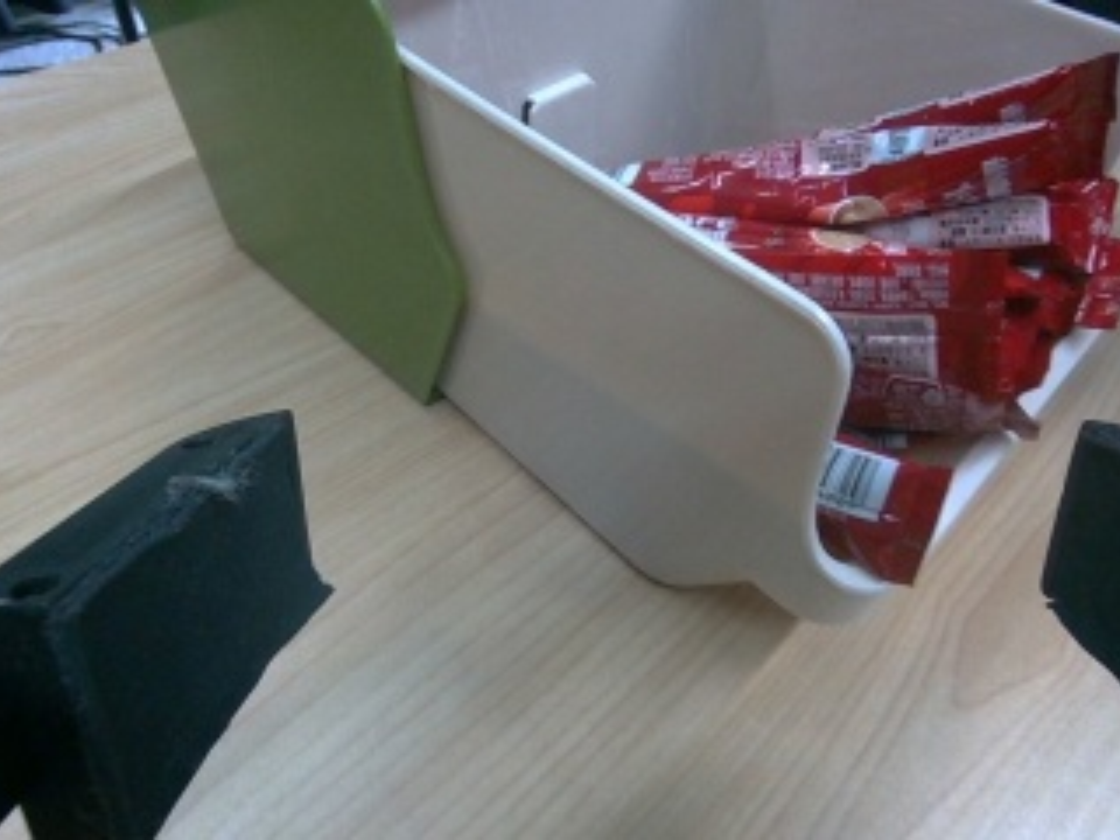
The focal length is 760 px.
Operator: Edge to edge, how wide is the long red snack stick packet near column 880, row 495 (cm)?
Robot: Approx. 2.0 centimetres.
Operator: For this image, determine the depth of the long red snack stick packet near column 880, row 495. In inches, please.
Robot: Approx. 5.1 inches.
